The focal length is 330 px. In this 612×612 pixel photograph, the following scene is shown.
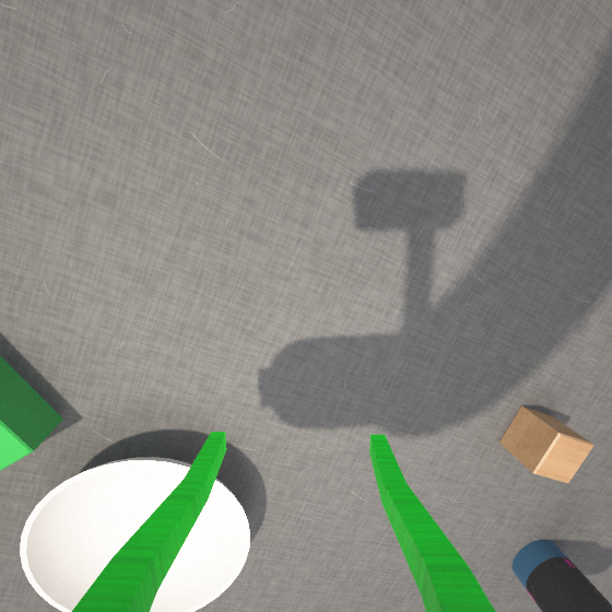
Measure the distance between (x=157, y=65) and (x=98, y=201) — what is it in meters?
0.067

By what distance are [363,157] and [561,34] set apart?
0.121 meters

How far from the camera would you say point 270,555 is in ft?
0.764

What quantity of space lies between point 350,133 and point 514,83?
0.303ft

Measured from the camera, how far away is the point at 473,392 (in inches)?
8.77

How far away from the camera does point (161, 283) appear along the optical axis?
0.560 ft

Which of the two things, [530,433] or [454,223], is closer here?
[454,223]

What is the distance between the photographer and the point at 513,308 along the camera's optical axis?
0.209 metres

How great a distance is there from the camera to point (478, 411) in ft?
0.747

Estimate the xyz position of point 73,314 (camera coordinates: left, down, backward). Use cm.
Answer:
(11.9, 0.4, -16.8)

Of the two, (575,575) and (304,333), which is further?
(575,575)

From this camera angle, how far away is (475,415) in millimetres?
228

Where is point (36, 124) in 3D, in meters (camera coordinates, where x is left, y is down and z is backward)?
(0.119, -0.080, -0.144)

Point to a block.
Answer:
[545,445]

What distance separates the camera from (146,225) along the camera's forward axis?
16.2cm

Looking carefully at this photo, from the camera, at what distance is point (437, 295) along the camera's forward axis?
0.651ft

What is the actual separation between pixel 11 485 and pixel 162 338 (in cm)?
12.5

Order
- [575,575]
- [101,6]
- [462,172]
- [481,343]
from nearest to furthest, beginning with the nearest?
[101,6] → [462,172] → [481,343] → [575,575]

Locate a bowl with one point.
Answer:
(112, 516)
